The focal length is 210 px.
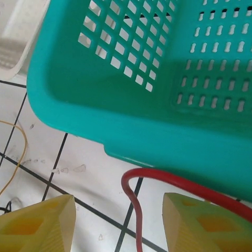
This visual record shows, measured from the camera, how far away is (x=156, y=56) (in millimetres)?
172

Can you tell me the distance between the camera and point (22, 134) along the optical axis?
264 mm

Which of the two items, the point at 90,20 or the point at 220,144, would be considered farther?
the point at 90,20

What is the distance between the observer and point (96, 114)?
8.1cm

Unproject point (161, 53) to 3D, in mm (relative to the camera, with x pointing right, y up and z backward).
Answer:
(31, 62, -179)

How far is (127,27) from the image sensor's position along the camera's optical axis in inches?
5.55

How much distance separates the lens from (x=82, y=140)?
0.215 m

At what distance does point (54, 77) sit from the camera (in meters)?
0.102

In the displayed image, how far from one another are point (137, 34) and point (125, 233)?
6.20 inches

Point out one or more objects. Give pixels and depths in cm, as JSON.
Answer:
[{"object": "green basket", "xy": [104, 131], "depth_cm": 7.7}]

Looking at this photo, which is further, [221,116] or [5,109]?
[5,109]

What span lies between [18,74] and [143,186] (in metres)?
0.135

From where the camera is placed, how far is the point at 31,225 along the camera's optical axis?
0.226 ft

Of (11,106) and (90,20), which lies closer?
(90,20)

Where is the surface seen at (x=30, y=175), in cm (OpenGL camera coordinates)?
(-11.4, -5.9, -23.9)

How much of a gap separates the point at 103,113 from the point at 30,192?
7.92 inches

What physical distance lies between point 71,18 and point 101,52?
2.8 centimetres

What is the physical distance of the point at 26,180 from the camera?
0.240 metres
